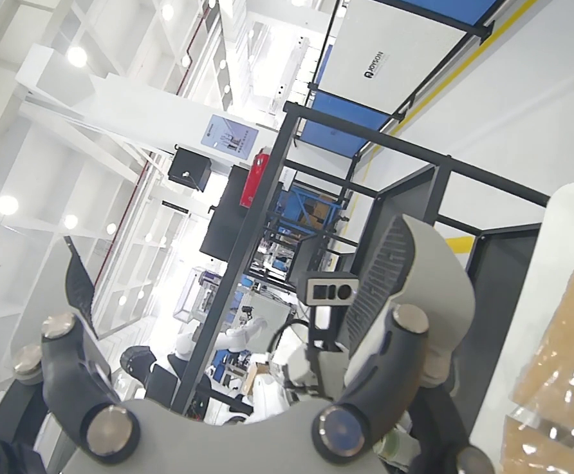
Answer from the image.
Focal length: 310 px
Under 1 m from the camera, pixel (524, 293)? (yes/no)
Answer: Yes.
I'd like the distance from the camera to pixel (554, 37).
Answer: About 1.61 m.
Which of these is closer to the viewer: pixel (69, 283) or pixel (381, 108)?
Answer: Looks like pixel (69, 283).
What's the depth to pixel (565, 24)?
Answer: Around 1.54 m.
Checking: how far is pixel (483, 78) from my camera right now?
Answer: Close to 2.18 m.
